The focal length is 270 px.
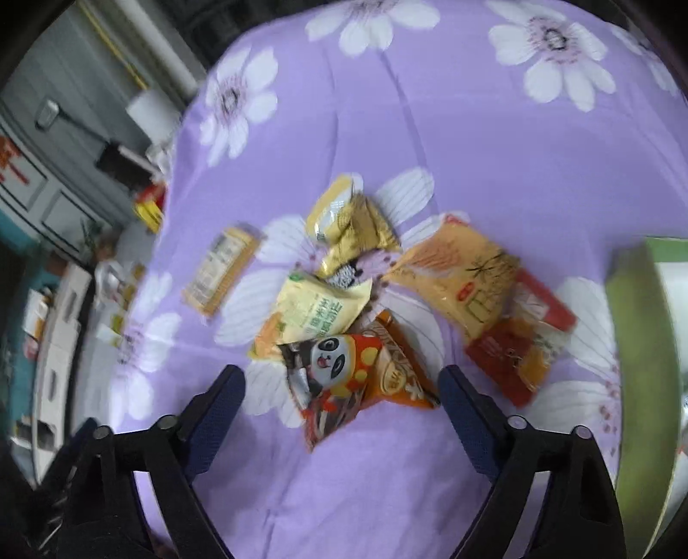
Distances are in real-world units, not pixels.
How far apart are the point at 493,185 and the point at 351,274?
167 mm

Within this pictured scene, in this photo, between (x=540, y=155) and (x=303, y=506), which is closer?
(x=303, y=506)

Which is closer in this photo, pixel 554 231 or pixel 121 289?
pixel 554 231

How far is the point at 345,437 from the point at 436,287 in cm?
12.0

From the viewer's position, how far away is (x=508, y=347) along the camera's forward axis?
0.455 ft

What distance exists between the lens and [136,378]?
260 millimetres

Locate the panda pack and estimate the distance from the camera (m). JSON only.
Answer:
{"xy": [340, 383], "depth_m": 0.135}

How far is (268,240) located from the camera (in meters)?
0.279

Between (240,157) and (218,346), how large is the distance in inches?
13.17

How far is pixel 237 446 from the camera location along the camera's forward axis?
7.39 inches

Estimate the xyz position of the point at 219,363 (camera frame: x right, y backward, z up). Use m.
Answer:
(-0.117, -0.230, -0.066)

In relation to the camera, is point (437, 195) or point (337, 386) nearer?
point (337, 386)

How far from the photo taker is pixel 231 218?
12.73 inches

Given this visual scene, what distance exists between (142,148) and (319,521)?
154.3 cm

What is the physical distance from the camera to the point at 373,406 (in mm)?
172

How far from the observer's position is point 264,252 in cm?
27.3

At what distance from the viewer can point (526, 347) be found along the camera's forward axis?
13.4cm

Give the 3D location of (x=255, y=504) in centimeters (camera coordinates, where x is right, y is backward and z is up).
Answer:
(-7.1, -15.8, -17.1)
